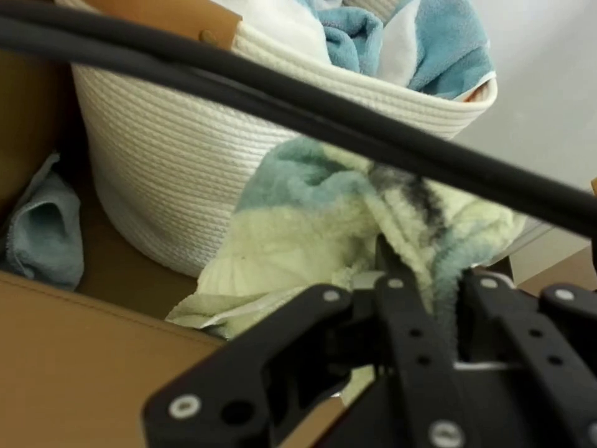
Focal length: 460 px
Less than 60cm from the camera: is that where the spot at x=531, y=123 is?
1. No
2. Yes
1
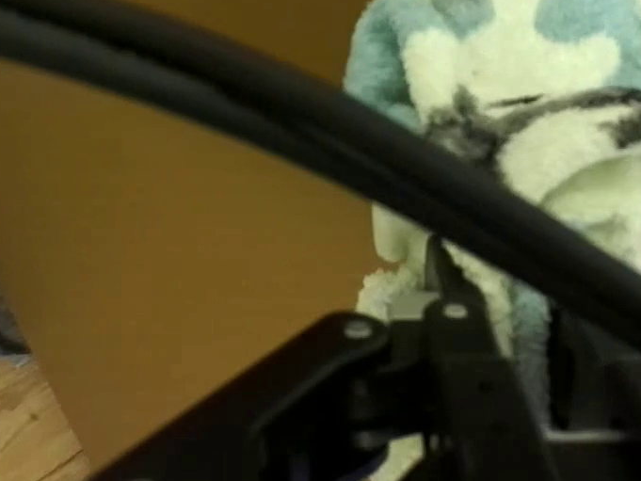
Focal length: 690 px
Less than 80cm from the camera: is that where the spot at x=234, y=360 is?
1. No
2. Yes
2
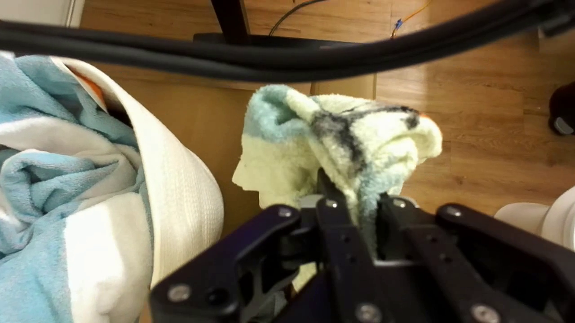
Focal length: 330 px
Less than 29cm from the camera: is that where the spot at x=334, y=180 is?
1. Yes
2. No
1
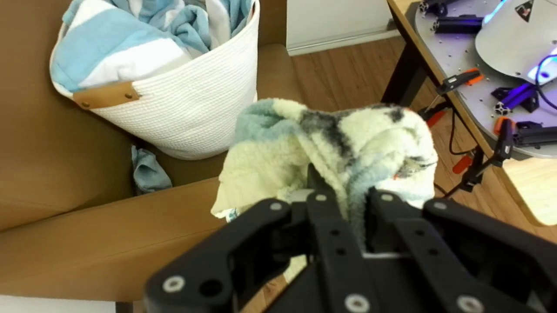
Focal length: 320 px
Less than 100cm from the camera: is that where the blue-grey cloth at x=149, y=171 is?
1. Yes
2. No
1
